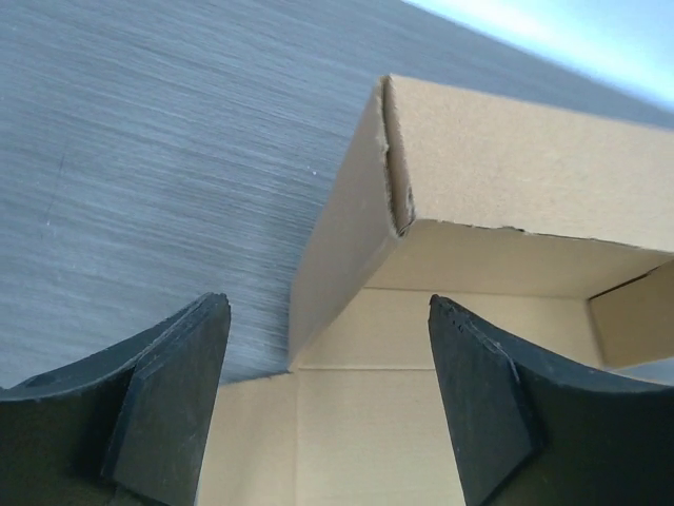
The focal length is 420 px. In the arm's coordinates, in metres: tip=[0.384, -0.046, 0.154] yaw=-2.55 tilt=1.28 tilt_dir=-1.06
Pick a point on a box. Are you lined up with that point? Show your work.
Box: pixel (543, 202)
Spot straight below the gripper: (276, 359)
Error right in the picture ≈ 0.055 m
Error up in the picture ≈ 0.023 m
Picture right, in the arm's axes = (cos(yaw), sin(yaw)) = (cos(-2.55), sin(-2.55)) = (-0.830, -0.558)
Picture up, in the arm's axes = (-sin(yaw), cos(yaw)) = (0.558, -0.830)
Move = error right · picture right + error up · picture up = 0.055 · (-0.830, -0.558) + 0.023 · (0.558, -0.830) = (-0.033, -0.050) m
Target = tip + move = (0.384, -0.046) + (-0.033, -0.050) = (0.351, -0.096) m
Length of the move = √((-0.033)² + (-0.050)²) = 0.060 m
Lined up (within 0.02 m)? 0.060 ≥ 0.02, so no
